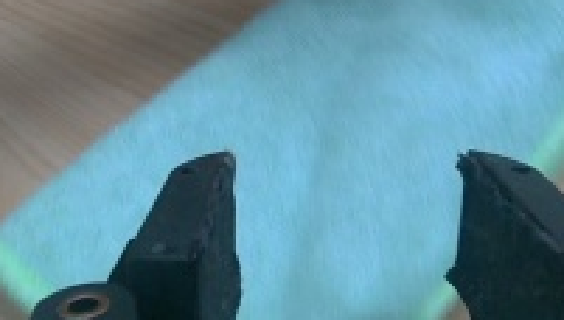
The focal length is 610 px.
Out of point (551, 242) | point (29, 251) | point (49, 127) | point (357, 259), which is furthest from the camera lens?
point (49, 127)

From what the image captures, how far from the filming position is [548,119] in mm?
186

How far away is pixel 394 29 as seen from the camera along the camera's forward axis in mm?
227

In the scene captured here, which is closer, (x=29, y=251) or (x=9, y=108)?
(x=29, y=251)

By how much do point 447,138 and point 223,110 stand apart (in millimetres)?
76

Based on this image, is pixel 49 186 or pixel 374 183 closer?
pixel 374 183

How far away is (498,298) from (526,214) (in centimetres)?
1.5

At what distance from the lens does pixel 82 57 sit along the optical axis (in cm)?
25.5

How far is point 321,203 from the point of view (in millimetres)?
176

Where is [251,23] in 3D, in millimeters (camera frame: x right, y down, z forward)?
(-12, -54, 245)

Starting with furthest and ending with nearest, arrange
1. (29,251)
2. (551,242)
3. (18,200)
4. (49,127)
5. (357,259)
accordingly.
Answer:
(49,127)
(18,200)
(29,251)
(357,259)
(551,242)

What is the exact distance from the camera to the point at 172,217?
0.081m

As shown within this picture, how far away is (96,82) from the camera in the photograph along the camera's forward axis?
0.793 feet

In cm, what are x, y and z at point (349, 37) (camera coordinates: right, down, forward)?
(2.5, -4.5, 22.7)

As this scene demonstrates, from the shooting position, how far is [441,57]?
0.214 meters

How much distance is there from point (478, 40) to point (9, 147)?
17.3cm

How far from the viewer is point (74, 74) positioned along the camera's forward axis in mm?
248

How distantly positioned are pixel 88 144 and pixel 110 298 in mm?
157

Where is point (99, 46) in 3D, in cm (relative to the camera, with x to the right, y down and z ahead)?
(-7.7, -4.8, 25.9)

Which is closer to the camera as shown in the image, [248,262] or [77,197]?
[248,262]

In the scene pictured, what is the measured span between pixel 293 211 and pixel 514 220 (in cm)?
10.0

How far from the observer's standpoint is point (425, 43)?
0.720ft
